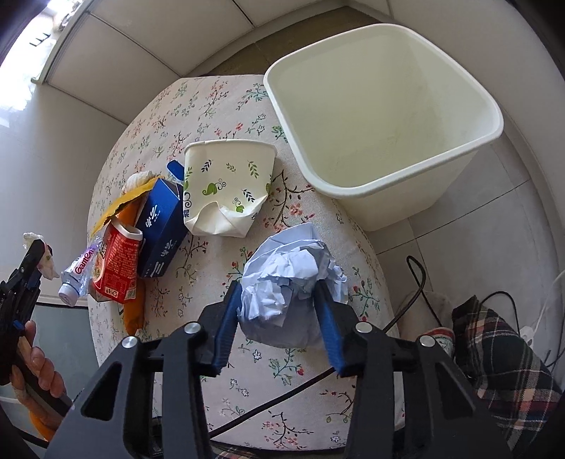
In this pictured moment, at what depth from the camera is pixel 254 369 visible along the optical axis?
16.8cm

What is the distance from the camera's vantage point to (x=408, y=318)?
321 millimetres

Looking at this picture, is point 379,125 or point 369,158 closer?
point 379,125

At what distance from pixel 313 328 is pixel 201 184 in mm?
147

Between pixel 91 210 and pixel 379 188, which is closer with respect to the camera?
pixel 379 188

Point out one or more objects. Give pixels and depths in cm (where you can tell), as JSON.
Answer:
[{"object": "blue carton", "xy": [162, 230], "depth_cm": 19.8}, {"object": "cream waste bin", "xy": [388, 106], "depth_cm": 31.0}, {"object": "crumpled pale-blue paper ball", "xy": [293, 261], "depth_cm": 10.4}, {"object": "black cable", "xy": [283, 399]}, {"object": "red packet", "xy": [117, 268], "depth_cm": 18.2}, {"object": "crushed paper cup", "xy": [226, 191], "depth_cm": 18.4}]

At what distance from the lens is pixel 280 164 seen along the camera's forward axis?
192mm

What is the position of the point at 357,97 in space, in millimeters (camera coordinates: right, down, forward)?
(133, -229, 295)

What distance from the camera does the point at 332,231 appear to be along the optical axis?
166 mm

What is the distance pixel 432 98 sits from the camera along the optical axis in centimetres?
20.8

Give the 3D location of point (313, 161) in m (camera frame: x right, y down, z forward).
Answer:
(0.032, -0.066, 0.189)

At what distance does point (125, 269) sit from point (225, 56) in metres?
1.028

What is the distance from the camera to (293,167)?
187 mm

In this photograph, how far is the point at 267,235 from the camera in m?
0.185

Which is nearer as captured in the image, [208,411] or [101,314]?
[208,411]

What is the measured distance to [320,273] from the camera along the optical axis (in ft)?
0.370

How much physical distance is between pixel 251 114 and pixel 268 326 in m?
0.222

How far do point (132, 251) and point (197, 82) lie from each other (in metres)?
0.322
